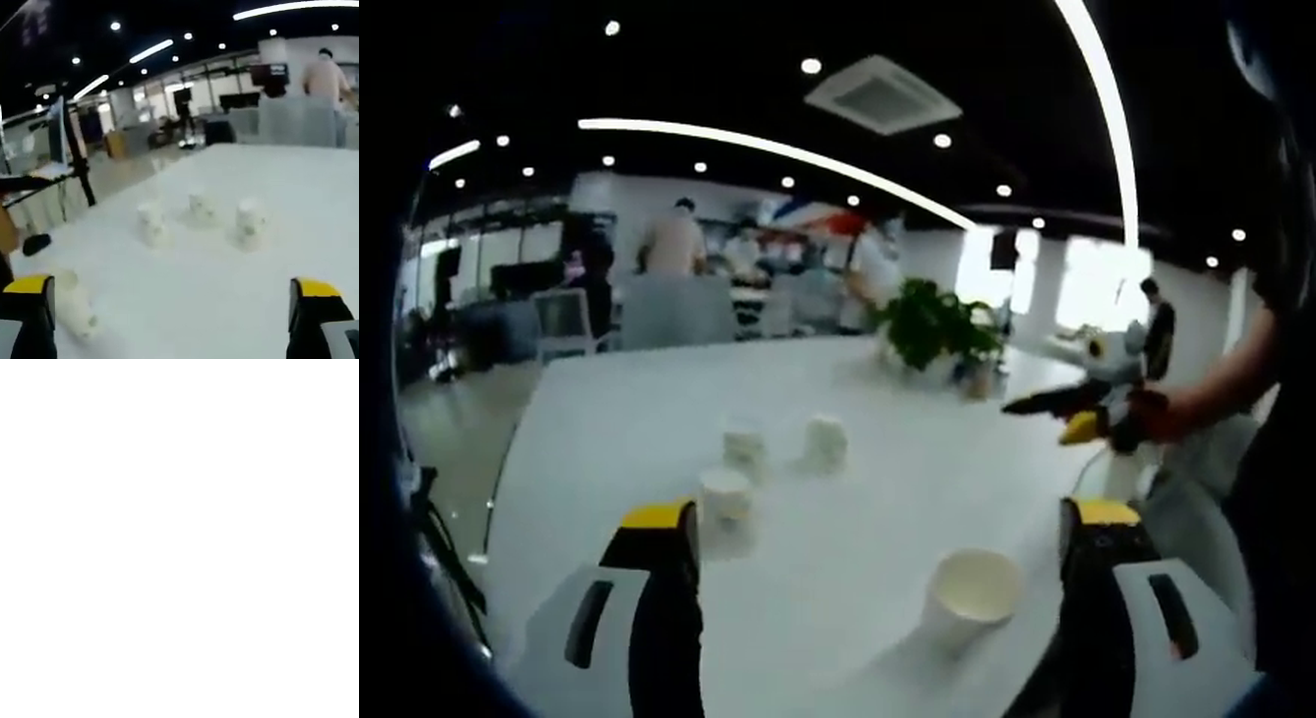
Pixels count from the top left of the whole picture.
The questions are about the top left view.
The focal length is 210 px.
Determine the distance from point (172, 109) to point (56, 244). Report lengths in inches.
around 228.6 in
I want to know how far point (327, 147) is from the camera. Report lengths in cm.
around 85.8 cm
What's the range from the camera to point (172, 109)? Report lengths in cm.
around 584.4 cm
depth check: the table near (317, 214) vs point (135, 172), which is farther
point (135, 172)
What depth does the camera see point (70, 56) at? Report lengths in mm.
around 3430 mm
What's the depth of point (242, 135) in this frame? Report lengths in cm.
around 212.6 cm
